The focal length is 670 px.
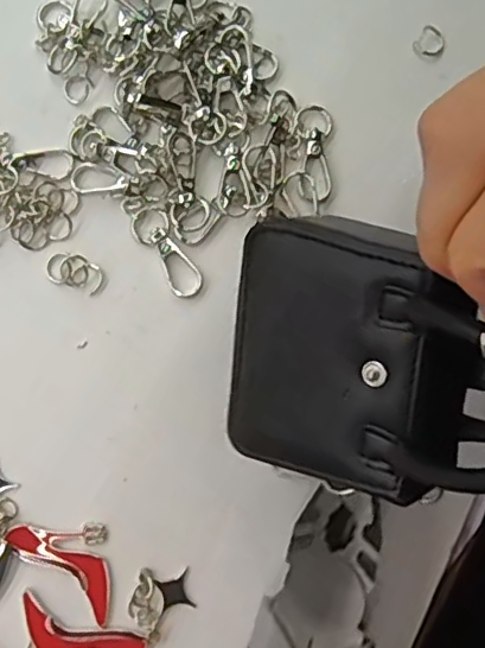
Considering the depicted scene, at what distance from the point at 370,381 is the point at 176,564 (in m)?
0.111

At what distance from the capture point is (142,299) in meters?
0.262

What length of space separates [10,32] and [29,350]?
0.135m

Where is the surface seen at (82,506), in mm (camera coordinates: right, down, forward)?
(-60, 68, 251)

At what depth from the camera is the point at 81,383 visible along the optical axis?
25.6cm

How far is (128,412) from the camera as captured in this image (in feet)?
0.845

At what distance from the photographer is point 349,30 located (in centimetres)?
28.4

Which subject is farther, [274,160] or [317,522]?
[274,160]

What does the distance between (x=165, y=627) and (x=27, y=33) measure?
9.43 inches

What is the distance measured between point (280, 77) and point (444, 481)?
176mm

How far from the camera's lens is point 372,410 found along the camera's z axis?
7.59 inches

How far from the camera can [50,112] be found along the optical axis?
0.267 meters

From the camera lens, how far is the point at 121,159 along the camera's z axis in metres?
0.265

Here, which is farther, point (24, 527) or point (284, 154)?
point (284, 154)

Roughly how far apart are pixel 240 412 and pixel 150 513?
0.063 m

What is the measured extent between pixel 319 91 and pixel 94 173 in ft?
0.323

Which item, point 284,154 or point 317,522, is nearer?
point 317,522

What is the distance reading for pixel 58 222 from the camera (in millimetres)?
260

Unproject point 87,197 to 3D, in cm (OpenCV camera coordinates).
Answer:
(-6.3, -5.1, 26.2)

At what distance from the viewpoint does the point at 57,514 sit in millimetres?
249

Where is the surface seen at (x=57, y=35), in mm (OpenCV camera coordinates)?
(-77, -121, 268)
